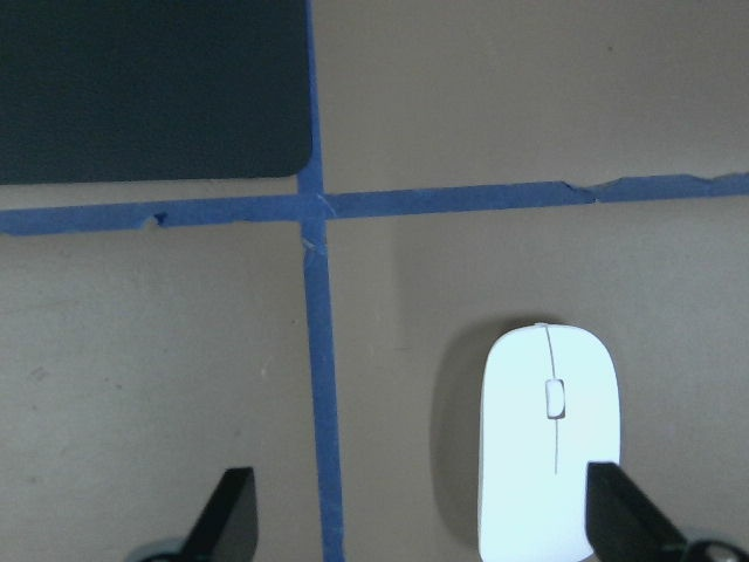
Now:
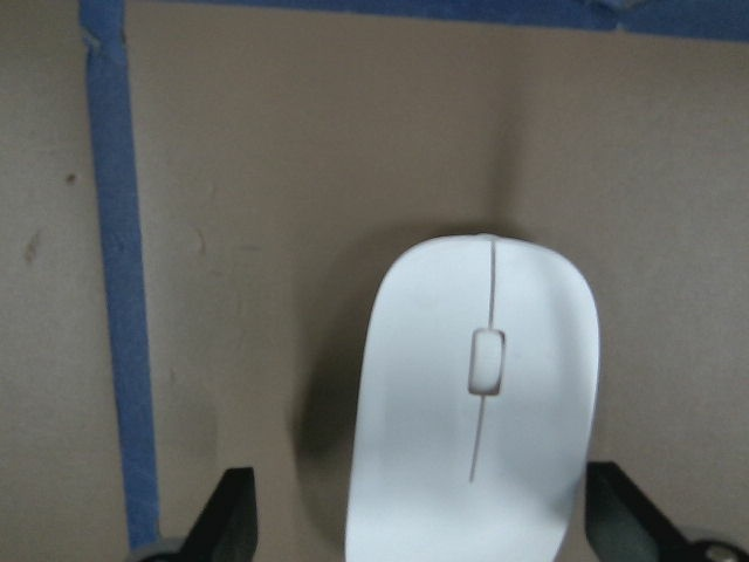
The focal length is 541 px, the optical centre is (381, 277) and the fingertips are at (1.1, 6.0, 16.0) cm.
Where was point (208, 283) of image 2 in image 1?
[374, 374]
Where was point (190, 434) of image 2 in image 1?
[364, 476]
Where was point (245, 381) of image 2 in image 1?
[399, 435]
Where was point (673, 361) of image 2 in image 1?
[660, 384]
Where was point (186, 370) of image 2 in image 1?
[361, 431]
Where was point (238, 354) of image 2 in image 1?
[394, 417]
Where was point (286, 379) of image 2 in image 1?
[425, 431]
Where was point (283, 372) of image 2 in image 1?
[423, 426]
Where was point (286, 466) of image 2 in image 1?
[427, 492]
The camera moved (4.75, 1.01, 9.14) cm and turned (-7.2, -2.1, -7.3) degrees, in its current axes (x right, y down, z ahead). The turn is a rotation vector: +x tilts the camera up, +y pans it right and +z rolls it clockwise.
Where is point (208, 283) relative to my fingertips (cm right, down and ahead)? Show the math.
In image 1: (374, 374)
Lens distortion: small
With the camera's turn undone = (374, 374) rotated by (7.2, 2.1, 7.3) degrees = (386, 305)
Shift in x = 386 − 208 = 178 px
Pixels from centre = 386 − 381 = 5 px
Depth = (focal length × move right − pixels from centre × move ahead) ÷ shift = (541 × 4.75 − 5 × 9.14) ÷ 178 = (2569.75 − 45.7) ÷ 178 = 2524.05 ÷ 178 = 14.2 cm
Right of the camera = (x − centre x) × depth ÷ focal length = (208 − 381) × 14.2 ÷ 541 = -4.5 cm
Down from the camera = (y − centre y) × depth ÷ focal length = (283 − 277) × 14.2 ÷ 541 = 0.2 cm
From the fingertips = (right, down, depth) − fingertips = (-4.5, 0.2, 14.2) − (1.1, 6.0, 16.0) = (-5.6, -5.8, -1.8) cm
Between the fingers? no
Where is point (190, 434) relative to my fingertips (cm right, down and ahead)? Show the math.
In image 1: (364, 476)
Lens distortion: small
With the camera's turn undone = (364, 476) rotated by (7.2, 2.1, 7.3) degrees = (364, 399)
Shift in x = 364 − 190 = 174 px
Pixels from centre = 364 − 381 = -17 px
Depth = (focal length × move right − pixels from centre × move ahead) ÷ shift = (541 × 4.75 − (-17) × 9.14) ÷ 174 = (2569.75 − (-155.38)) ÷ 174 = 2725.13 ÷ 174 = 15.7 cm
Right of the camera = (x − centre x) × depth ÷ focal length = (190 − 381) × 15.7 ÷ 541 = -5.5 cm
Down from the camera = (y − centre y) × depth ÷ focal length = (434 − 277) × 15.7 ÷ 541 = 4.6 cm
From the fingertips = (right, down, depth) − fingertips = (-5.5, 4.6, 15.7) − (1.1, 6.0, 16.0) = (-6.6, -1.4, -0.3) cm
Between the fingers? no
